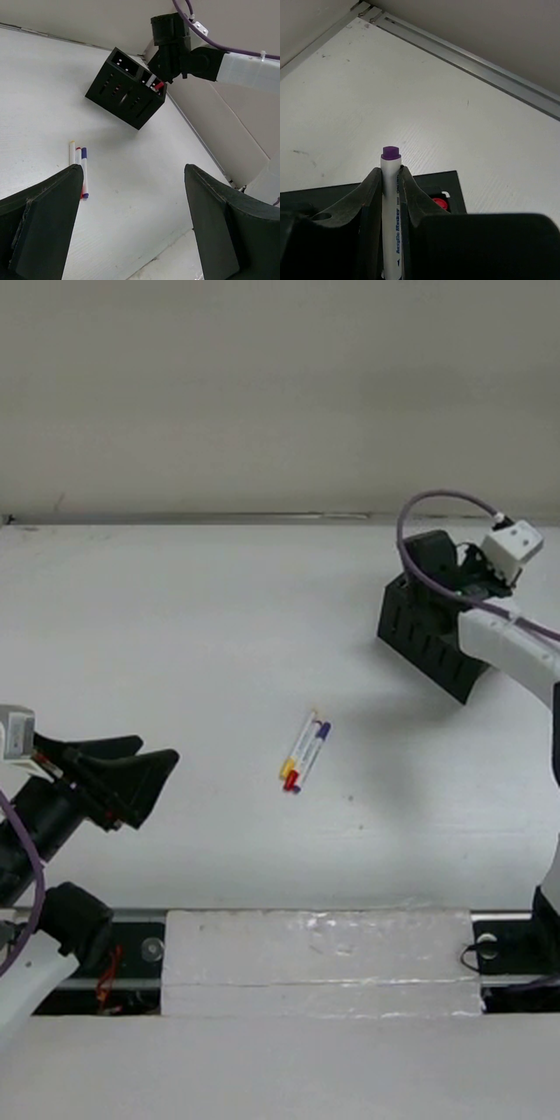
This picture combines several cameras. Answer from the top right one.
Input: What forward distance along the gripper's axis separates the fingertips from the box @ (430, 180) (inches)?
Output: Approx. 0.5 inches
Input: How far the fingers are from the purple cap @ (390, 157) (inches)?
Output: Approx. 0.6 inches
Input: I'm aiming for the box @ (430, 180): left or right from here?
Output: Right
